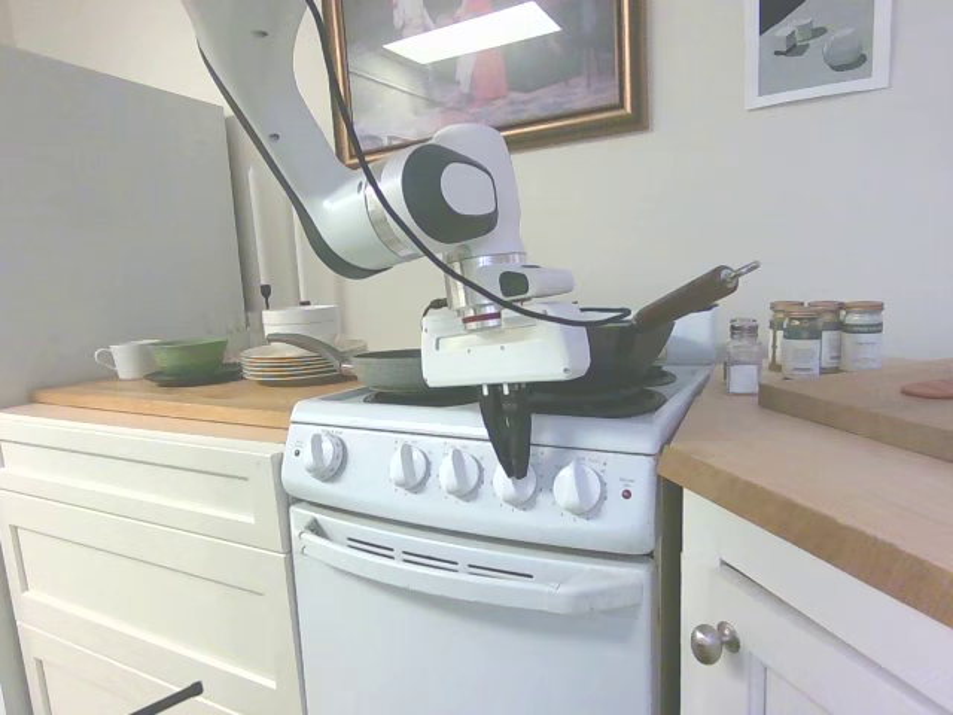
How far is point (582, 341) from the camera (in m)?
0.54
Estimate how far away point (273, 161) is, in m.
0.52
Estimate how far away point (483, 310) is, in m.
0.58
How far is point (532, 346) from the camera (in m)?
0.56
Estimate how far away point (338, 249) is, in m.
0.55
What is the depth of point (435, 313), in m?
0.66
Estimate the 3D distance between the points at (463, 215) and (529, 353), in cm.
14.4
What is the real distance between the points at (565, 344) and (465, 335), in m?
0.13
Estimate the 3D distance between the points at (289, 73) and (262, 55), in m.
0.05
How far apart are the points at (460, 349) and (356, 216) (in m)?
0.18
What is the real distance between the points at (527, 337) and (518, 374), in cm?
3.8
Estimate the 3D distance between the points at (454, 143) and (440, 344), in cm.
21.0
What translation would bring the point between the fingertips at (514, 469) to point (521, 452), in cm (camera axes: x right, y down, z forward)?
0.7, -2.0, -0.8
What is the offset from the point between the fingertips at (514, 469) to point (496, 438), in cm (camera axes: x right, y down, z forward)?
-1.9, -3.3, -0.4
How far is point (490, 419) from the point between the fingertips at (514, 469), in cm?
5.8
